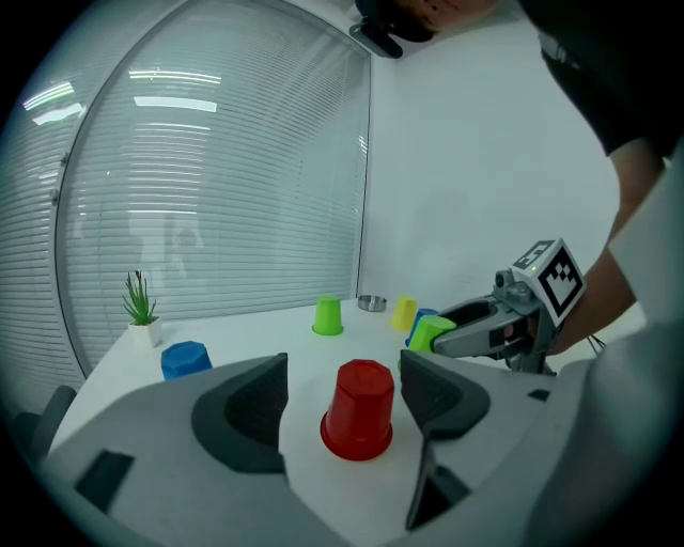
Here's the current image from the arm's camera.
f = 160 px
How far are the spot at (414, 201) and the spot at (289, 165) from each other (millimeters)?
Roughly 474 mm
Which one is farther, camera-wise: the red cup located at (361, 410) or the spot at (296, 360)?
The spot at (296, 360)
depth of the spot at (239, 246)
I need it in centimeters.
Roughly 42.1 cm
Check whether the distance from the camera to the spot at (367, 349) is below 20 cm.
No
